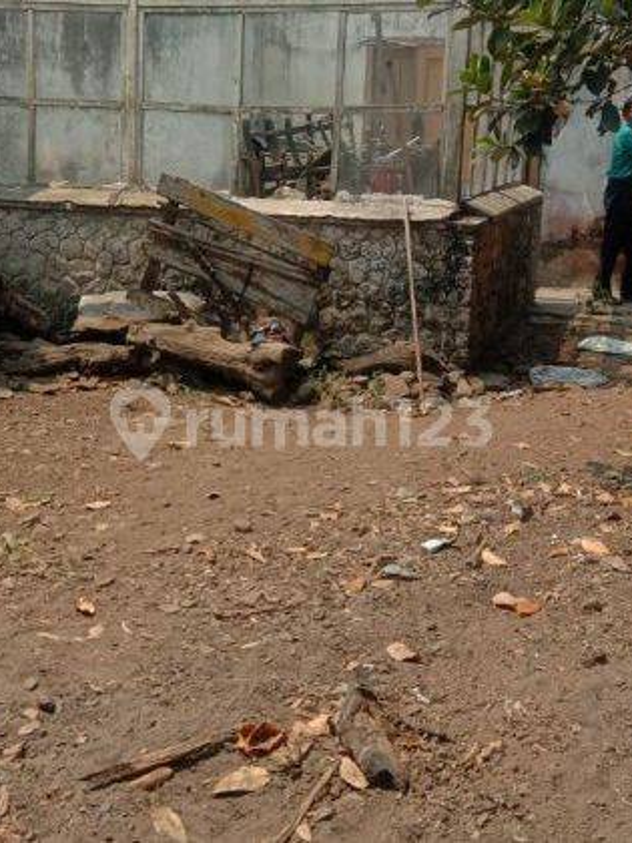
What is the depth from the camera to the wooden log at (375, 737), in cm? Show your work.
Edges: (348, 685), (399, 791)
Physical size parallel to the image plane ≈ 39.4 cm
Size in pixels = sqrt((399 - 348)^2 + (791 - 685)^2) = 118 px
Focal length ≈ 1160 px
Depth = focal length * physical size / size in pixels = 1160 * 39.4 / 118 = 387.3 cm
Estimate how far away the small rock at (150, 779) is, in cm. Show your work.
Edges: (134, 789), (173, 768)
Physical size parallel to the image plane ≈ 14.8 cm
Size in pixels = sqrt((173 - 134)^2 + (789 - 768)^2) = 44 px
Depth = focal length * physical size / size in pixels = 1160 * 14.8 / 44 = 390.2 cm
